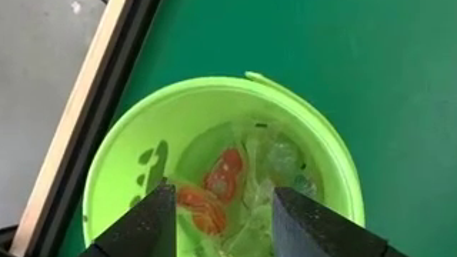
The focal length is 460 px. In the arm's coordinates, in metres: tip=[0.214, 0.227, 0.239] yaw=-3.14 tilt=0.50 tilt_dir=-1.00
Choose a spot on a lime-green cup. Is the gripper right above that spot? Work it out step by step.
Lime-green cup: pixel (222, 220)
Spot straight below the gripper: (291, 175)
Offset right in the image ≈ -0.048 m
Offset up in the image ≈ -0.033 m
Image right, in the arm's axes = (cos(yaw), sin(yaw)) = (cos(-3.14), sin(-3.14)) = (-1.000, -0.002)
Image up, in the arm's axes = (-sin(yaw), cos(yaw)) = (0.002, -1.000)
Move = offset right · image right + offset up · image up = -0.048 · (-1.000, -0.002) + (-0.033) · (0.002, -1.000) = (0.048, 0.033) m
Goal = tip + move = (0.214, 0.227) + (0.048, 0.033) = (0.262, 0.260) m
Distance to move = √(0.048² + 0.033²) = 0.058 m
Lined up (within 0.02 m)? 0.058 ≥ 0.02, so no
